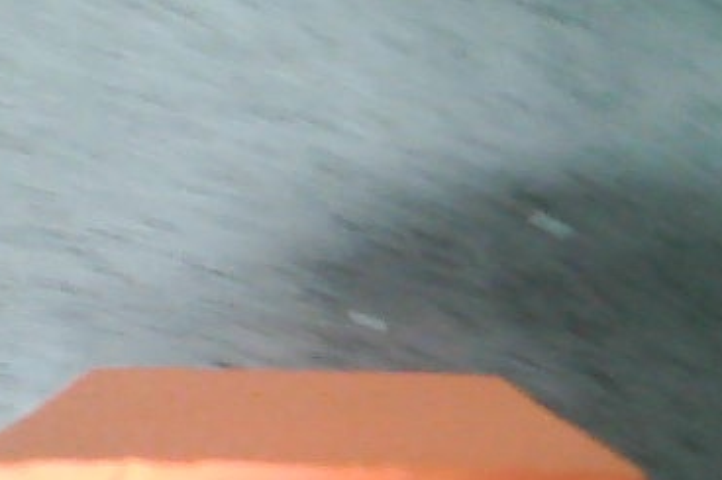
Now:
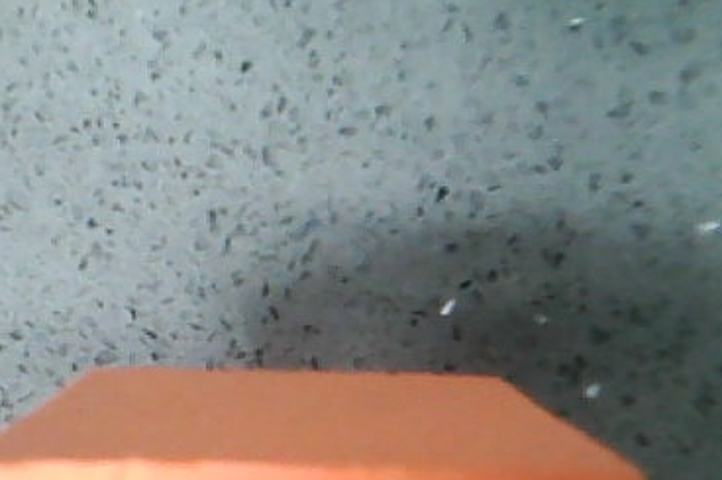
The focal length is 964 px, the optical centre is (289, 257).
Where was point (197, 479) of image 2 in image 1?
moved
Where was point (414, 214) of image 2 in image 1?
out of view
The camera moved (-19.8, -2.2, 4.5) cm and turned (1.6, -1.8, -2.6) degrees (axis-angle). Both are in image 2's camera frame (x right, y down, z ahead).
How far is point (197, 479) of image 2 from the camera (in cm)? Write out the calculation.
In image 1: it moved, so can't triangulate
Depth by eye ≈ 8.2 cm
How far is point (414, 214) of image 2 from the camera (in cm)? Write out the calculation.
In image 1: out of view, so can't triangulate
Depth by eye ≈ 17.1 cm
